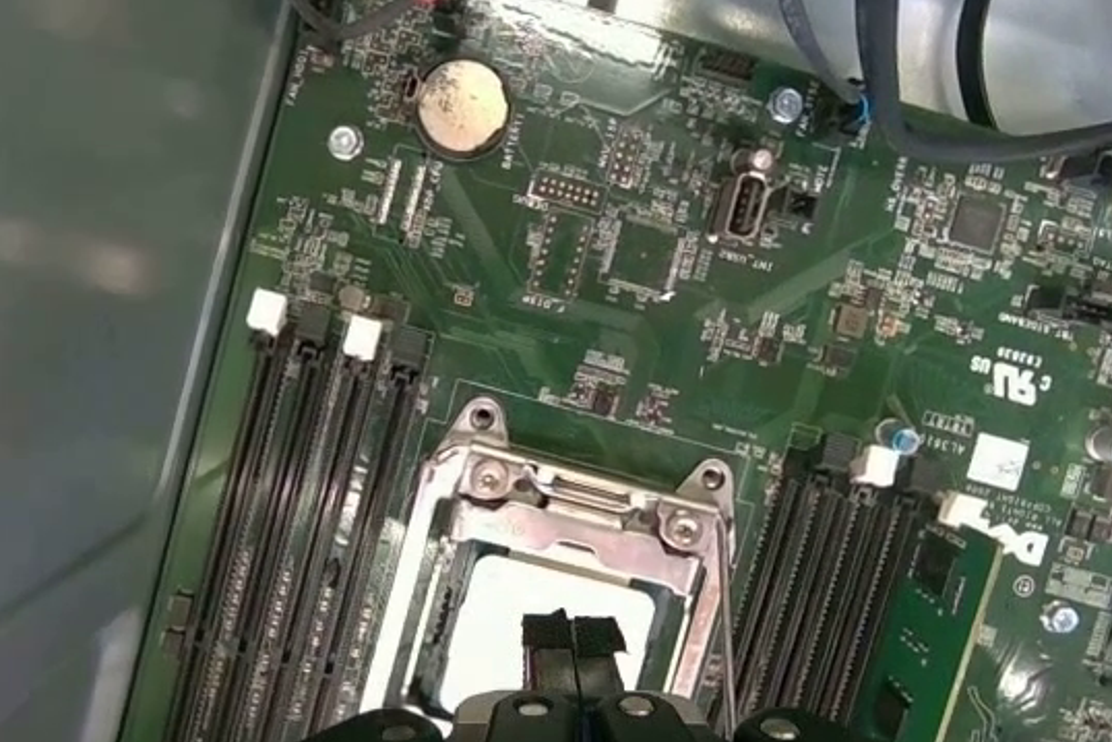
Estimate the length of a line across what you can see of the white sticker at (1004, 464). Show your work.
Physical size ≈ 1.4 cm
Endpoints: (971, 455), (1023, 469)
Apparent size = √((1023 − 971)² + (469 − 455)²) = 54 px
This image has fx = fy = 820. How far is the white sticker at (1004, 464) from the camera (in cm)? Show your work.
Depth = focal length × physical size / apparent size = 820 × 1.4 / 54 = 21.3 cm
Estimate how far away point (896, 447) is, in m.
0.189
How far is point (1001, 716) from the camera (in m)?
0.202
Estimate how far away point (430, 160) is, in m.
0.188
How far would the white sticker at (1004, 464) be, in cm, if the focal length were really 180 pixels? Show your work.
Depth = focal length × physical size / apparent size = 180 × 1.4 / 54 = 4.7 cm
